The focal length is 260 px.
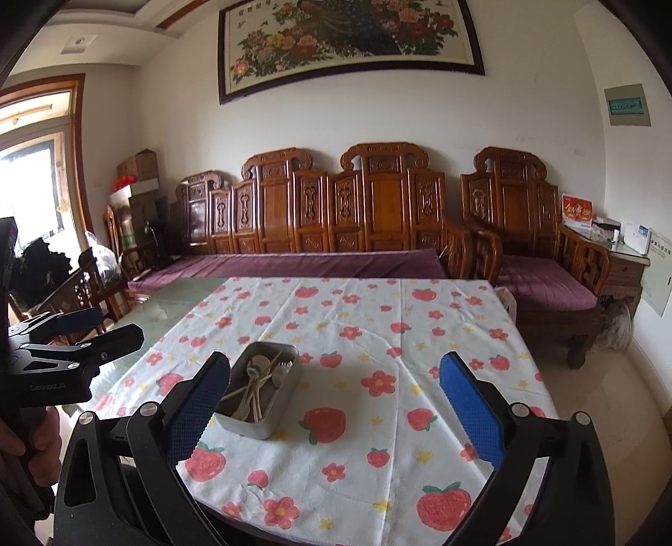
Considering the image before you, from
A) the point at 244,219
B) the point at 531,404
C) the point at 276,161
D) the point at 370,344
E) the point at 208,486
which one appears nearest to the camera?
the point at 208,486

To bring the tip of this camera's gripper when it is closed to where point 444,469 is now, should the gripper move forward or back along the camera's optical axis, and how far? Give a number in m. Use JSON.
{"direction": "forward", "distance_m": 0.160}

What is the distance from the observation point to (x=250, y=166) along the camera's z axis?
157.9 centimetres

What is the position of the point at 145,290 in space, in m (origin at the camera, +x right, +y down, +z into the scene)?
(-1.258, 0.043, 1.389)

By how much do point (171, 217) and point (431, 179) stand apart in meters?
2.02

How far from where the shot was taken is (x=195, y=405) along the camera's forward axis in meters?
0.08

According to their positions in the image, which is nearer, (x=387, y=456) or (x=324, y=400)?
(x=387, y=456)

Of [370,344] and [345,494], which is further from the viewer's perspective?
[370,344]

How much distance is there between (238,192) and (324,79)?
97.6 centimetres

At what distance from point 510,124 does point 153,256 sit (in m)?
2.70

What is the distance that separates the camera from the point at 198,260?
1706 mm

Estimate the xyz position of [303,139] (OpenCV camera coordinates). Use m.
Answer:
(-0.202, -0.923, 1.466)

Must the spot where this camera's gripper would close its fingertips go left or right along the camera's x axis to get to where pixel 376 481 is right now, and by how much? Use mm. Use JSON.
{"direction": "right", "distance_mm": 60}

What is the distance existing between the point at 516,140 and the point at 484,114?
262 millimetres

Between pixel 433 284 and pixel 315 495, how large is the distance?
72.9 cm

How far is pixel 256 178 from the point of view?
1.59 m

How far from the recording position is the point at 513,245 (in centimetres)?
126.8

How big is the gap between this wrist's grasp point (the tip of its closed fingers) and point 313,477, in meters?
0.31

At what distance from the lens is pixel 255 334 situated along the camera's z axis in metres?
0.67

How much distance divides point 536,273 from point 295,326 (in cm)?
116.4

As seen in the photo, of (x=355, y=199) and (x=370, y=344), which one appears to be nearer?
(x=370, y=344)

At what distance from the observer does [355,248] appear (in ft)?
5.04

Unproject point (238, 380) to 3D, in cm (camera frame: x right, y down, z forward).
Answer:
(-19.9, 20.2, 48.6)

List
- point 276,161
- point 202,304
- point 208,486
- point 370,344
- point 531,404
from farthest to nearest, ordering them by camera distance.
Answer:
point 276,161 > point 202,304 > point 370,344 > point 531,404 > point 208,486

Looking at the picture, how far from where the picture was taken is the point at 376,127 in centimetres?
133.9

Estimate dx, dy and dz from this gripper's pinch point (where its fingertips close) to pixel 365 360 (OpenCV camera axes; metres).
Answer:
(0.066, 0.132, 0.415)

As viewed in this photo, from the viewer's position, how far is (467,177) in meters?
1.28
